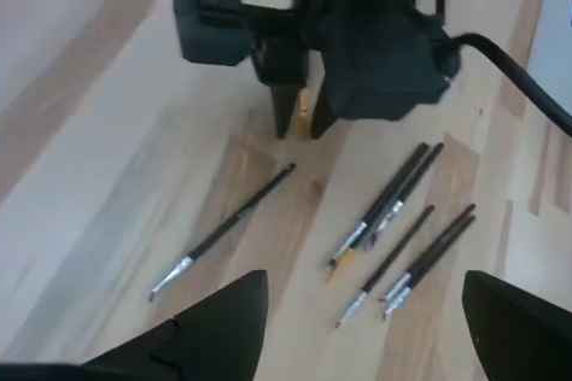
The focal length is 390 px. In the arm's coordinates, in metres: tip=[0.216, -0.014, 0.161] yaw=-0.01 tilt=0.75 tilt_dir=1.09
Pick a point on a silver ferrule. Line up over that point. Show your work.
Silver ferrule: pixel (401, 283)
Spot straight below the gripper: (252, 320)
Offset right in the image: about 0.117 m
Offset up in the image: about 0.031 m
Image right, in the arm's axes = (cos(yaw), sin(yaw)) = (cos(-0.01), sin(-0.01)) = (1.000, -0.010)
Image up, in the arm's axes = (-sin(yaw), cos(yaw)) = (0.010, 1.000)
Move = offset right * image right + offset up * image up = 0.117 * (1.000, -0.010) + 0.031 * (0.010, 1.000) = (0.117, 0.030) m
Target = tip + move = (0.216, -0.014) + (0.117, 0.030) = (0.333, 0.016) m
Distance to move = sqrt(0.117^2 + 0.030^2) = 0.121 m
Already lined up (within 0.02 m)? 0.121 >= 0.02, so no
